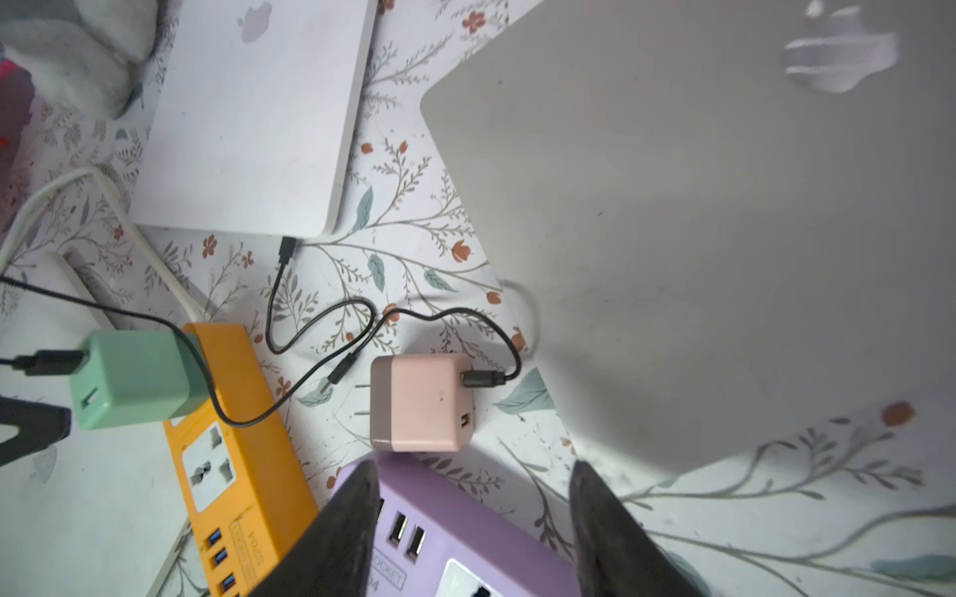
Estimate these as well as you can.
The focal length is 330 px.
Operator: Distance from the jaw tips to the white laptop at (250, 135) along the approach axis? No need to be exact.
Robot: roughly 8 inches
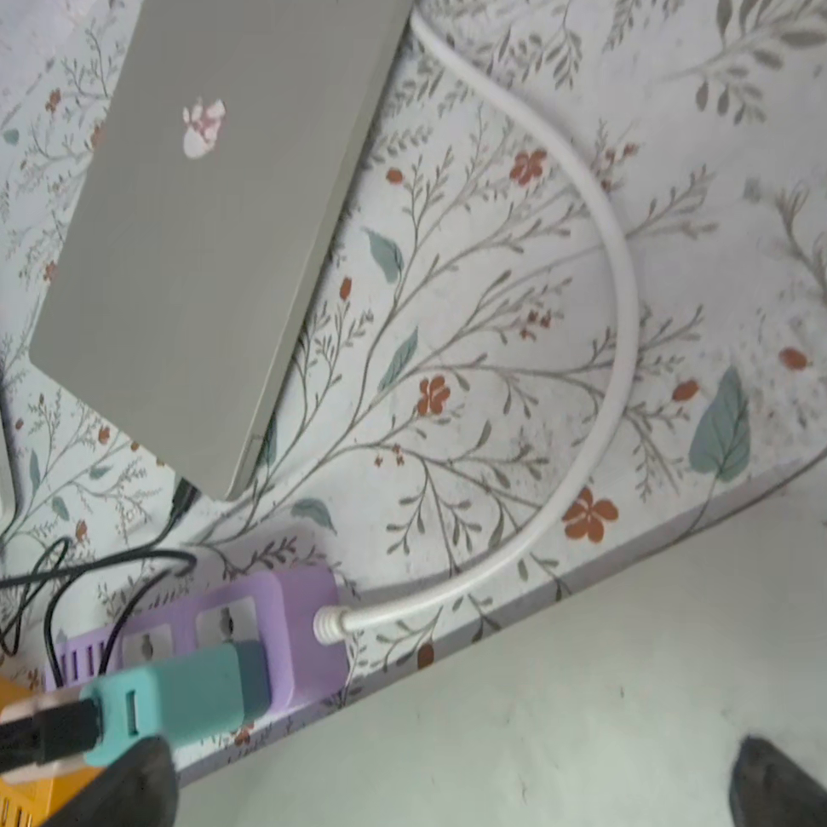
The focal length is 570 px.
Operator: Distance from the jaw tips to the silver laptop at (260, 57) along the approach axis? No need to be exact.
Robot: roughly 11 inches
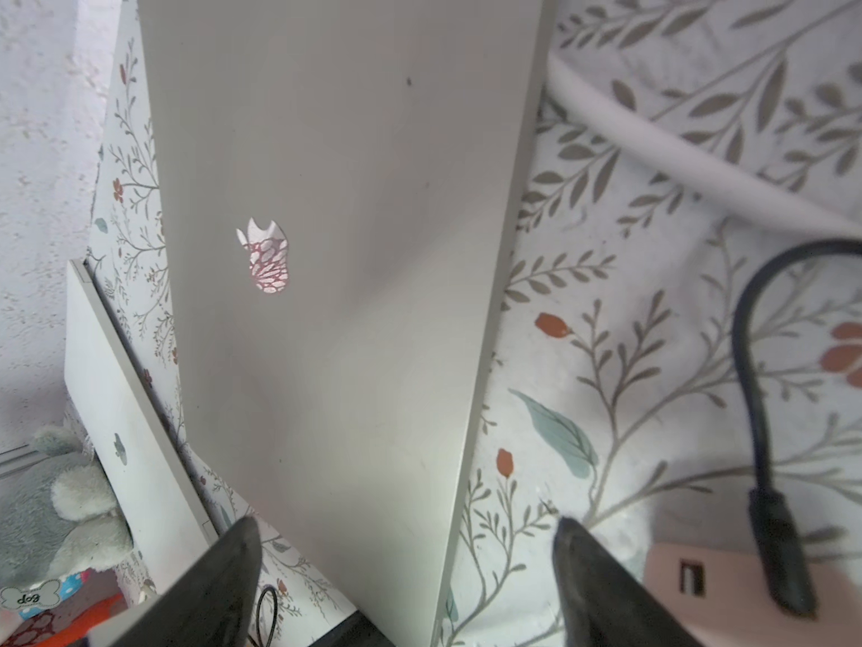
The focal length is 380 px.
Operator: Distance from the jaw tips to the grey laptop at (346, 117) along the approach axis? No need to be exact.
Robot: roughly 3 inches
